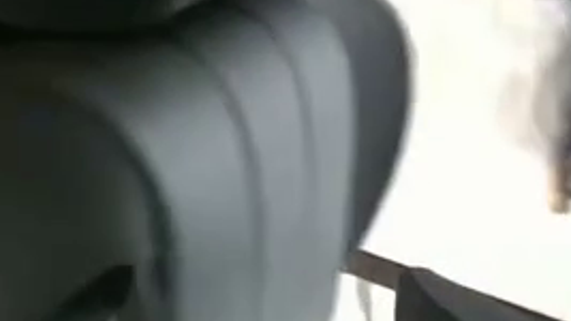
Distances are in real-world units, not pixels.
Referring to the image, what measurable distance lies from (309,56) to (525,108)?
8.252 feet

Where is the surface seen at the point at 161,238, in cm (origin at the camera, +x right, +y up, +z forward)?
(-1.8, -1.1, 10.1)

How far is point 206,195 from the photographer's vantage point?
0.354 feet

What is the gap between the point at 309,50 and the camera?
0.137 m

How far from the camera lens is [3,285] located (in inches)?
4.30

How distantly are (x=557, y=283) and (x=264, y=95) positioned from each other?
10.459ft

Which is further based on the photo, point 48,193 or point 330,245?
point 330,245

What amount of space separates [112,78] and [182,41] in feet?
0.051

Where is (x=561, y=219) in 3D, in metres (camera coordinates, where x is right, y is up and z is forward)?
(1.108, -0.240, 2.950)

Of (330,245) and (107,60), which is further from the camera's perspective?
(330,245)

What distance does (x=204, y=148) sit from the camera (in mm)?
108

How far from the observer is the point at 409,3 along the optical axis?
1.891m

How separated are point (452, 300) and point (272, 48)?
5.6 centimetres

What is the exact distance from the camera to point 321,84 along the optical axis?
14.1 cm

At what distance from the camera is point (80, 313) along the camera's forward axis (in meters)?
0.082

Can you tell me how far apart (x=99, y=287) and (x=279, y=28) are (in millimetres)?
62

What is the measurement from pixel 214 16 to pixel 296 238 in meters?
0.047

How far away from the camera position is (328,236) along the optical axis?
0.156 metres

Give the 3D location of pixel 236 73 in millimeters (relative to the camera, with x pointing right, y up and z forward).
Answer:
(-9, 15, 118)

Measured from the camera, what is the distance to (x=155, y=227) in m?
0.100
